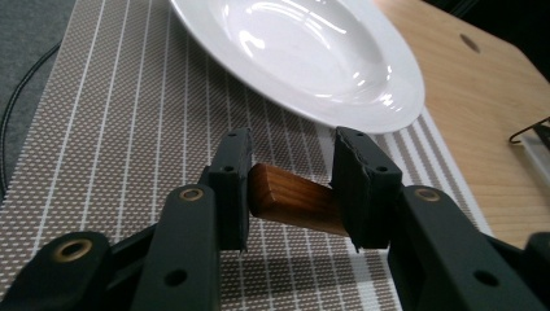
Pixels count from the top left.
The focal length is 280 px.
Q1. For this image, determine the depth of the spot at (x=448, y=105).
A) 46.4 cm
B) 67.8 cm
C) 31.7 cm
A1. C

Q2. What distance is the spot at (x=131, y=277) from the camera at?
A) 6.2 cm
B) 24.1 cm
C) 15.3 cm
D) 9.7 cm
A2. A

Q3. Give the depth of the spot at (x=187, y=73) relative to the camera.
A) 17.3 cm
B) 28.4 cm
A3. A

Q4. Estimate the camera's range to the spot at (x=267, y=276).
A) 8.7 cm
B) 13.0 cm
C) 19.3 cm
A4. B

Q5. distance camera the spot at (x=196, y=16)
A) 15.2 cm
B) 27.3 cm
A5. A

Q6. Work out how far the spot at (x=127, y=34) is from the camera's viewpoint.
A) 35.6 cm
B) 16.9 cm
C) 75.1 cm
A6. B

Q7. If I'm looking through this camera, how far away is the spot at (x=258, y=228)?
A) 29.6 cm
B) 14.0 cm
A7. B

